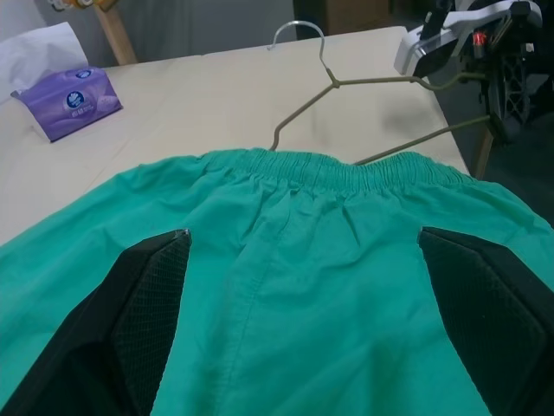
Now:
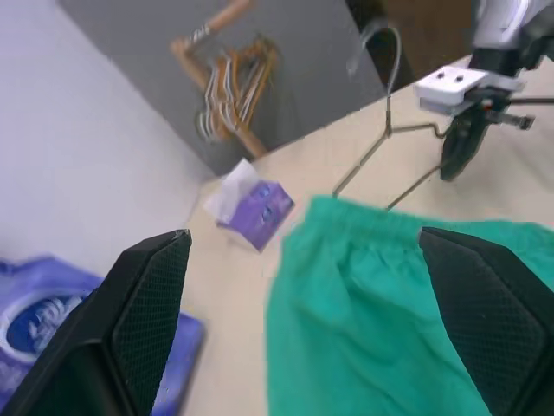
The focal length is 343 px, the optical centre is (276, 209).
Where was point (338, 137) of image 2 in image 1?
[207, 62]
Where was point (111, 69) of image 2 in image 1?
out of view
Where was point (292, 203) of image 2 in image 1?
[118, 104]
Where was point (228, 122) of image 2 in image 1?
out of view
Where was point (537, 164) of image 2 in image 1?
[354, 111]
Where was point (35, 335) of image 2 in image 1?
out of view
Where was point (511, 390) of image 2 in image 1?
on the gripper
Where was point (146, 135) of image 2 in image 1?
out of view
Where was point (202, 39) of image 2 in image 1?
out of view
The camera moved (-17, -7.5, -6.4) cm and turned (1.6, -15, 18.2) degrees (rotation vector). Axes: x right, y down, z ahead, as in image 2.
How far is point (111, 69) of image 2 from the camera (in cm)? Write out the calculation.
In image 1: out of view, so can't triangulate
Depth by eye ~ 83.7 cm
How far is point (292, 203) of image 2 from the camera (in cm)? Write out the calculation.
In image 1: (118, 104)
Lens distortion: small
Without the rotation = (118, 104) rotated by (-1.6, 15, -18.2) degrees = (196, 159)
Shift in x = 196 - 292 = -96 px
Pixels from centre = 196 - 276 = -80 px
Depth = (focal length * move right - pixels from centre * move ahead) / shift = (343 * (-17) - (-80) * (-6.4)) / (-96) = (-5831 - 512) / (-96) = -6343 / (-96) = 66.1 cm
